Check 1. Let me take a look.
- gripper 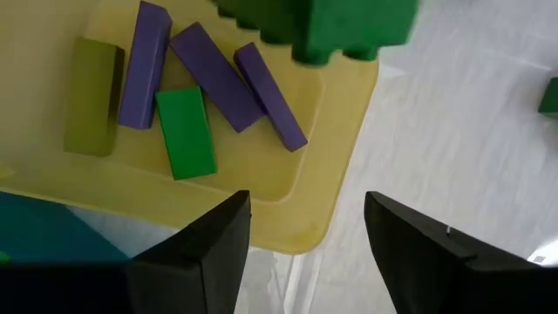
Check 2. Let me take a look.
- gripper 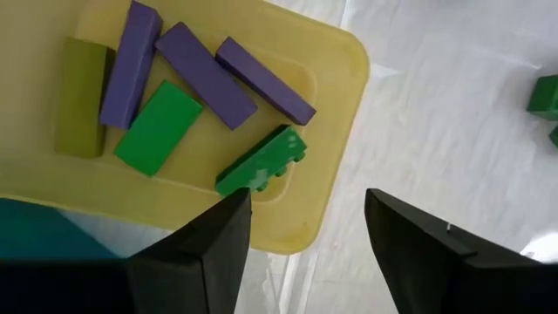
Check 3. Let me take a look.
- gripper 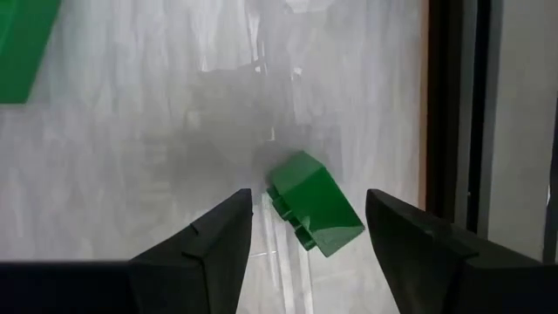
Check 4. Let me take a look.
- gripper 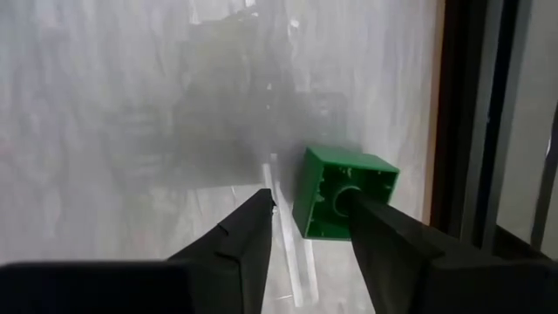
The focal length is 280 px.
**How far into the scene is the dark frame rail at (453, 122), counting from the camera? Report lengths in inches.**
I'd say 5.1in.

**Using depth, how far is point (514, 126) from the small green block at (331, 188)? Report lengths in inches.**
They're about 4.0in apart.

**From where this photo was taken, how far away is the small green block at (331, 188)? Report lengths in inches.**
Close to 4.4in.

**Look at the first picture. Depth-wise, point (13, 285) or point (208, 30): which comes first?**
It's point (13, 285).

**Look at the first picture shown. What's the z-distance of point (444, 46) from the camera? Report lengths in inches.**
Estimated at 9.2in.

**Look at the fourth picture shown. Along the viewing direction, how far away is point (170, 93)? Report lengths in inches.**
About 4.3in from the camera.

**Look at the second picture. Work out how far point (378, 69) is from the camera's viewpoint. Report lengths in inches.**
I'd estimate 9.1in.

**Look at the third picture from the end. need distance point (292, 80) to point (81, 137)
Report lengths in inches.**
Roughly 5.9in.

